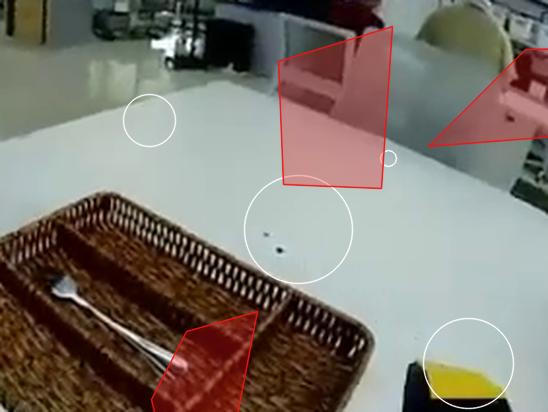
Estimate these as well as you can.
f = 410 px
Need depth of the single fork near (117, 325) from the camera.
Approx. 349 mm.

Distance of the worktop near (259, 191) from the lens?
Approx. 660 mm.

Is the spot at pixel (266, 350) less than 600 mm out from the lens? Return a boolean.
True

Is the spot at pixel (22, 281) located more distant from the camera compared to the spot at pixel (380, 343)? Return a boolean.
False

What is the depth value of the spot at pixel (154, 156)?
Approx. 684 mm.

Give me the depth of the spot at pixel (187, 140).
Approx. 769 mm.

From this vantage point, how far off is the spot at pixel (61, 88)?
Approx. 3080 mm.

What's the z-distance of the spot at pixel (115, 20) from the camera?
Approx. 4736 mm.

